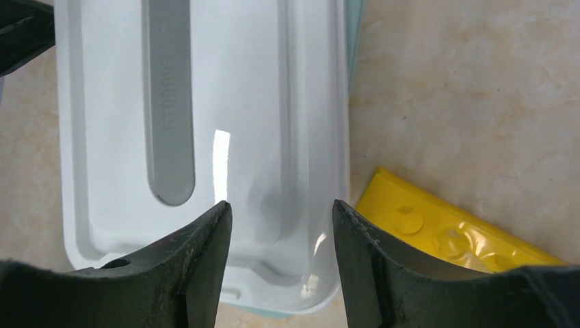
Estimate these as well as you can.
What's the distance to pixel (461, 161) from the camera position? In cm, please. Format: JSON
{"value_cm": 28}
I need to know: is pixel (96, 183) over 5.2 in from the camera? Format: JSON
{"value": true}
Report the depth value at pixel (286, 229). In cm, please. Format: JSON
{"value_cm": 16}
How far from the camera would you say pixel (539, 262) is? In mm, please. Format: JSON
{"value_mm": 186}
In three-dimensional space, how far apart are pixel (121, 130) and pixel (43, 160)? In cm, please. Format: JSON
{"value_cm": 40}
